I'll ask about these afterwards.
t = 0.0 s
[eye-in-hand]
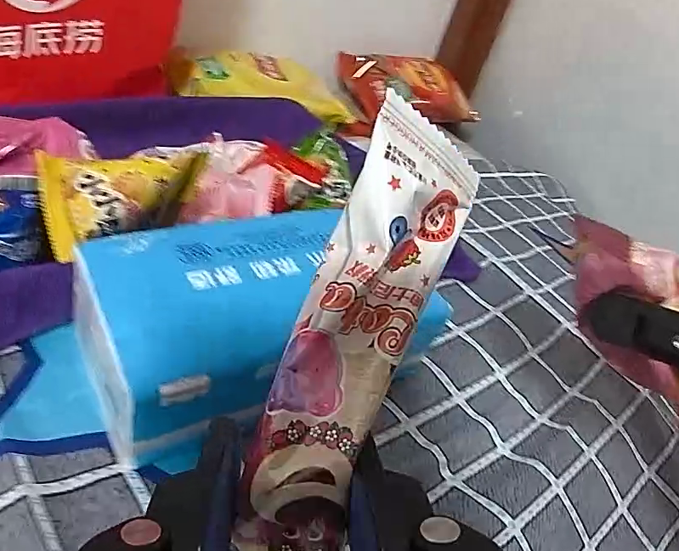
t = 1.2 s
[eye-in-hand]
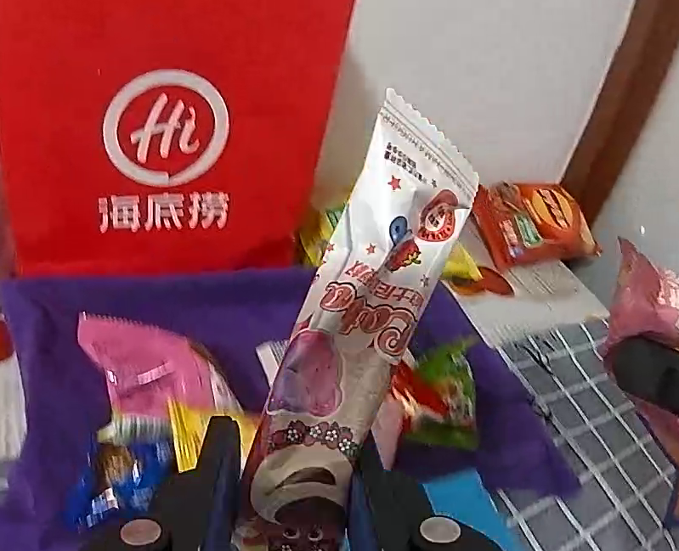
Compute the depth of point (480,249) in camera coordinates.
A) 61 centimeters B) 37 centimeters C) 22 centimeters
A

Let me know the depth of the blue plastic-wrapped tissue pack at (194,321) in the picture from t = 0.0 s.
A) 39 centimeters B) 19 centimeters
B

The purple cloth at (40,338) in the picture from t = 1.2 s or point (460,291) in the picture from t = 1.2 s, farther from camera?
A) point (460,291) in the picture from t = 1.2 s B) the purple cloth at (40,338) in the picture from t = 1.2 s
A

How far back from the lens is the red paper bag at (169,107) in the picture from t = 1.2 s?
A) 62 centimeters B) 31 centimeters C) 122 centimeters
B

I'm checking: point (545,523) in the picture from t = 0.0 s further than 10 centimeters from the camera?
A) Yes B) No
A

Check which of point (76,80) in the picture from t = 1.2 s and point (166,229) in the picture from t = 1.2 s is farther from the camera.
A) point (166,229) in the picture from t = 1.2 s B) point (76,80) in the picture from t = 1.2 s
A

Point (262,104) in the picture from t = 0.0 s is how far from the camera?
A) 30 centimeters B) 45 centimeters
B

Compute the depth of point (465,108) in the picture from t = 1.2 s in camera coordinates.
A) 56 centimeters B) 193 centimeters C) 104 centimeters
A

